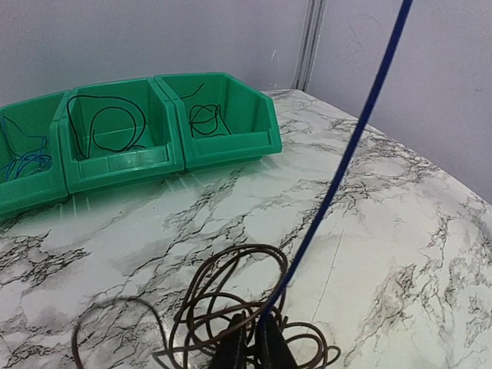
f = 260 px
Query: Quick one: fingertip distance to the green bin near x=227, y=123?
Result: About 348 millimetres from the green bin near x=227, y=123.
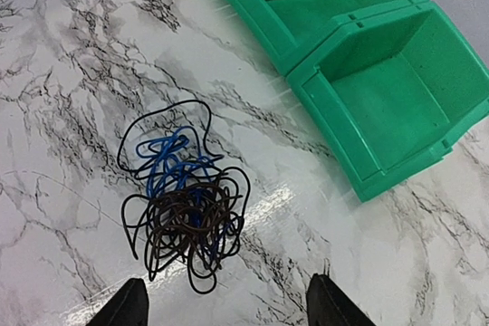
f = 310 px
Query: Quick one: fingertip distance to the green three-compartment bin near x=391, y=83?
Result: About 288 millimetres from the green three-compartment bin near x=391, y=83.
